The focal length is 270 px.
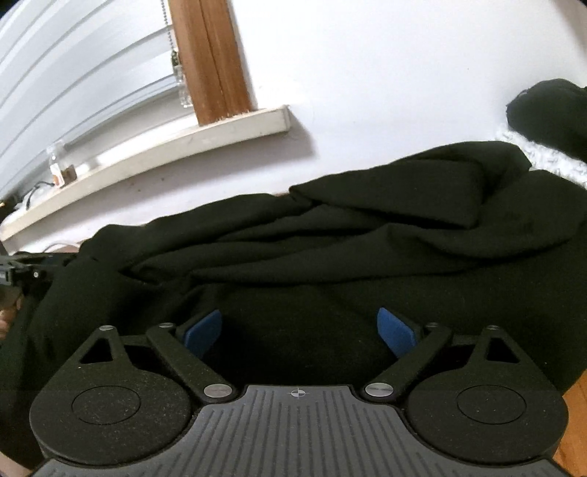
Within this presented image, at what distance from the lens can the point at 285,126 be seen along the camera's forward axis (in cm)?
32.7

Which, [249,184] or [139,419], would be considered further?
[249,184]

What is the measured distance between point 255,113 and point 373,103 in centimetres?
15.9

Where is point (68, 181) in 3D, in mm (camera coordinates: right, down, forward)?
(-458, -134, 407)

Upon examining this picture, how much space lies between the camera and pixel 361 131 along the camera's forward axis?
14.20 inches

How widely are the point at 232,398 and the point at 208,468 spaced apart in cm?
2.2

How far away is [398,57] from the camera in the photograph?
0.30m

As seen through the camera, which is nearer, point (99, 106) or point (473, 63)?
point (473, 63)

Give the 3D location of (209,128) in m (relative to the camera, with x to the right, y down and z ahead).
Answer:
(-0.114, -0.153, 0.323)

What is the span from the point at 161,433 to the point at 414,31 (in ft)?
1.47

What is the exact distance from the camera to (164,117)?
41.7 centimetres

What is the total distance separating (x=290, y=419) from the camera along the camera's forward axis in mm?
50

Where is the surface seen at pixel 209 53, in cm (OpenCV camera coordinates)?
(-11.6, -25.3, 28.6)

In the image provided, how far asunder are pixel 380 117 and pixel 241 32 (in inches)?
8.77

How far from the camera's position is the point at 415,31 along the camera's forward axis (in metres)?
0.28

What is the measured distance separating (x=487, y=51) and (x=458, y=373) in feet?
1.51

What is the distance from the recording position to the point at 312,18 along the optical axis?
277mm

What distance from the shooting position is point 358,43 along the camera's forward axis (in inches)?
11.57

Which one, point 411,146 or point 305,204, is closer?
point 305,204

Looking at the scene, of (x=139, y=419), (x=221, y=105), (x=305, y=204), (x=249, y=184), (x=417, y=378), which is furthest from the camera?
(x=249, y=184)

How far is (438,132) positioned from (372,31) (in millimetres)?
174

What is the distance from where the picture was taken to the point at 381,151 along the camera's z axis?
0.37 m

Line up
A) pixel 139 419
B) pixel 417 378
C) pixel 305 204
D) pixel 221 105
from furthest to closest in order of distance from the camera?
pixel 221 105 > pixel 305 204 > pixel 417 378 > pixel 139 419
